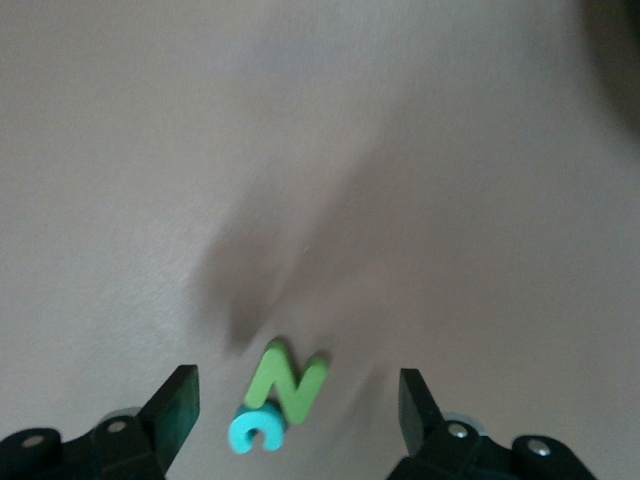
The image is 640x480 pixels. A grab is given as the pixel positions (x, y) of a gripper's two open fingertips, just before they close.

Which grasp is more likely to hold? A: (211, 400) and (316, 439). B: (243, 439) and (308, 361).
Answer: A

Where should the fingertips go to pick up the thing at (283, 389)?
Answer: [[223, 381], [325, 421]]

